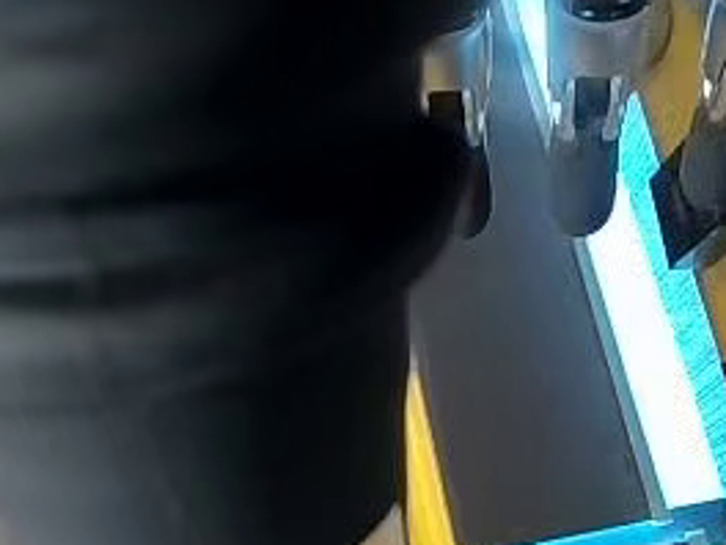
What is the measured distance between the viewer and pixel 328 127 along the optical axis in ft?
0.192

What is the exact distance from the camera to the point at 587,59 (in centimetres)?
15.3

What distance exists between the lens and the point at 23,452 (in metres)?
0.068

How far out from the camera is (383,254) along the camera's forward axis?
0.065 metres

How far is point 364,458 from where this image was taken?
7.7 cm

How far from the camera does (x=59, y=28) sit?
57mm

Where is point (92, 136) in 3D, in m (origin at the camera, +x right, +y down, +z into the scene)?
(-0.017, -0.009, 0.060)

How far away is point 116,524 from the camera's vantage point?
0.072 meters

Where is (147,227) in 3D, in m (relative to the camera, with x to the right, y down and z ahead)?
(-0.014, -0.003, 0.061)

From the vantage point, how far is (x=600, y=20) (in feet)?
0.466

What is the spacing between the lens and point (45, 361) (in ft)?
0.210

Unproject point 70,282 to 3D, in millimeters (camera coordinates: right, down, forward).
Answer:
(-20, 1, 64)

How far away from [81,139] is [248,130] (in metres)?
0.011
